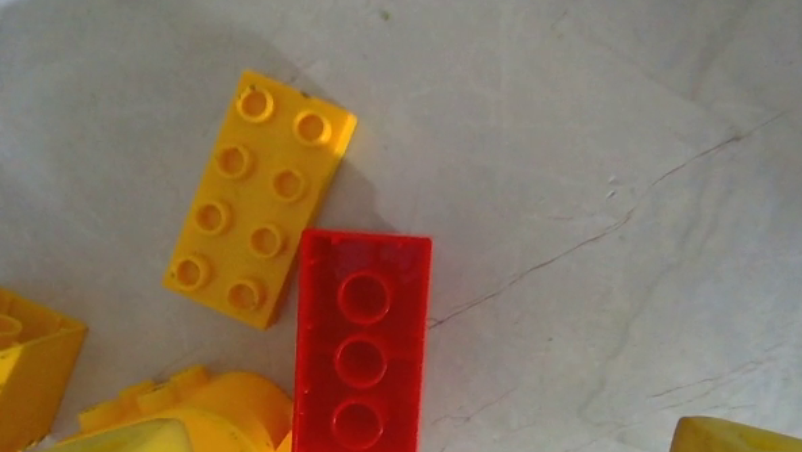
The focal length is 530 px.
The yellow eight-stud brick near x=261, y=198 would end up on which side, left or right, if the picture were turned through 180°? right
Should the camera pan left to bring the yellow eight-stud brick near x=261, y=198 to the centre of the shot? yes
